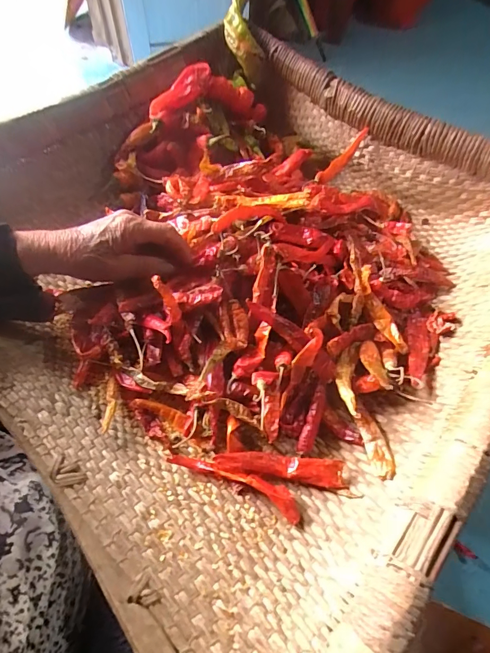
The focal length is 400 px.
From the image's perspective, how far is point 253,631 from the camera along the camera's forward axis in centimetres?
28.2

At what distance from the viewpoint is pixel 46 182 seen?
497 millimetres

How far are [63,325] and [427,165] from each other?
0.476m

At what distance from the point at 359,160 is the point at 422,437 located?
39.6 centimetres

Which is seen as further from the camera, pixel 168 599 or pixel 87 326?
pixel 87 326

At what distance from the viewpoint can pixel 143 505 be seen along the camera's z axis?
329 millimetres

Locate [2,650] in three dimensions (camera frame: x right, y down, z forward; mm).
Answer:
(-143, 191, 235)

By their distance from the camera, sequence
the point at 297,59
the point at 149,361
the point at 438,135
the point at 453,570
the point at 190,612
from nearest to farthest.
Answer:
the point at 190,612, the point at 149,361, the point at 438,135, the point at 297,59, the point at 453,570

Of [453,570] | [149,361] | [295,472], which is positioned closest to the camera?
[295,472]

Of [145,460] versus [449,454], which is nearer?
[449,454]

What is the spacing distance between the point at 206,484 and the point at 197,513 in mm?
24

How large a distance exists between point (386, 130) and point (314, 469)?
1.375ft

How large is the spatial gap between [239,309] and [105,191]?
279mm

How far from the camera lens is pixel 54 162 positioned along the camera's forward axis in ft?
1.649

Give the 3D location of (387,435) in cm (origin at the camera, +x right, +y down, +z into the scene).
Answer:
(12.8, 9.8, 35.8)

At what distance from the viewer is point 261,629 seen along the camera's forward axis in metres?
0.282

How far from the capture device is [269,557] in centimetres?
31.5

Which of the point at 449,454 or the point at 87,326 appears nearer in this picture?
the point at 449,454

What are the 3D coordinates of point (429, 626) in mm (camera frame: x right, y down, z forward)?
(251, 408, 542)

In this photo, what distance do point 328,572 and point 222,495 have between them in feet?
0.331

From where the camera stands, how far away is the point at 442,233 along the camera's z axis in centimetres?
52.7

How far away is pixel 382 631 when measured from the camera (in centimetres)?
25.0

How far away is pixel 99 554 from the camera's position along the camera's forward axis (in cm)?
30.5
